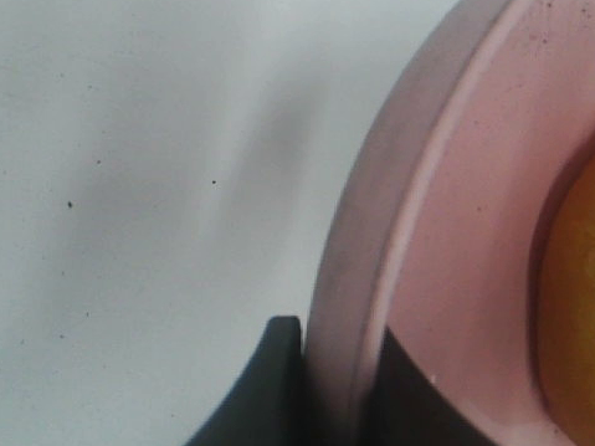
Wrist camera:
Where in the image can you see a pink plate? 460,195
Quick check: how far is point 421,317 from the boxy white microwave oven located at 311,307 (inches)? no boxy white microwave oven in this image
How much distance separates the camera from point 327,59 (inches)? 10.9 inches
